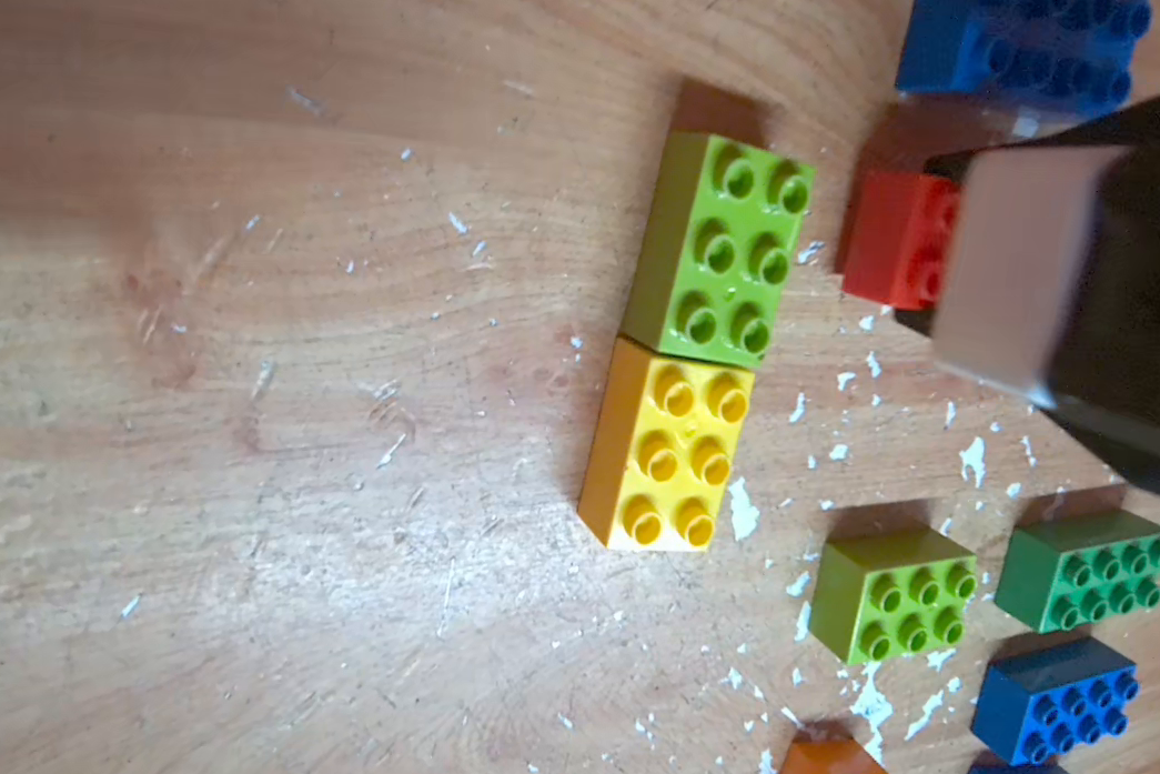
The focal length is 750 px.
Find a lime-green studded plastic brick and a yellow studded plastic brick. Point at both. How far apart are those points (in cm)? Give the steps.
Lime-green studded plastic brick: at (720, 234), depth ~ 17.3 cm
Yellow studded plastic brick: at (676, 405), depth ~ 18.5 cm
Offset in the image plane ~ 3.8 cm
Depth offset = 18.5 - 17.3 = 1.2 cm
Distance = sqrt(offset in the image plane**2 + depth offset**2) = sqrt(3.8**2 + 1.2**2) = 4.0 cm
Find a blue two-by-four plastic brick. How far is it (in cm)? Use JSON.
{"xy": [1025, 30], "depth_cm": 19.1}
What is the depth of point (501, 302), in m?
0.183
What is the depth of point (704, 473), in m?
0.191
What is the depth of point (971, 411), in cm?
25.7
